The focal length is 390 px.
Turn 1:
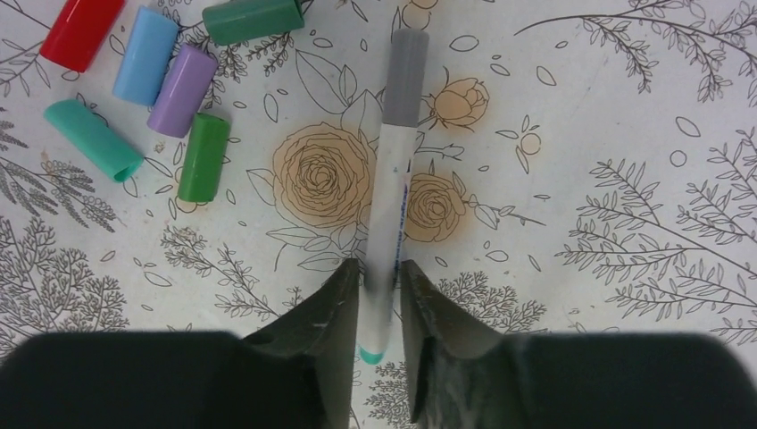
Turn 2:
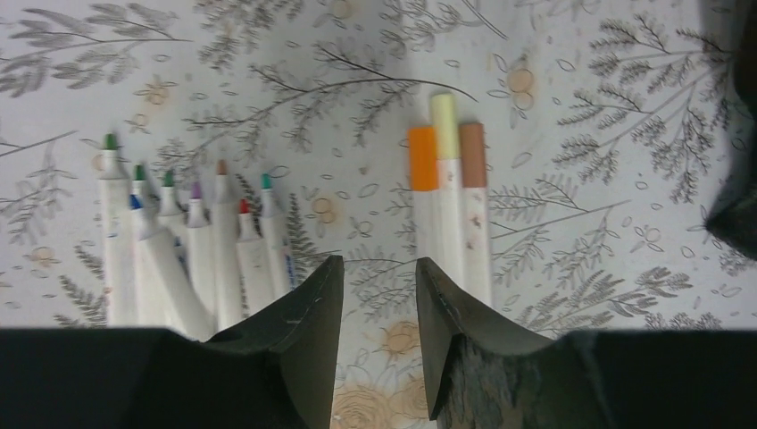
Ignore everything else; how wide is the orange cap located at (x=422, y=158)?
About 1.4 cm.
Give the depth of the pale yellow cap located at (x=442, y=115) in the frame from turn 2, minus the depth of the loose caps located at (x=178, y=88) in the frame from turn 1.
5.5 cm.
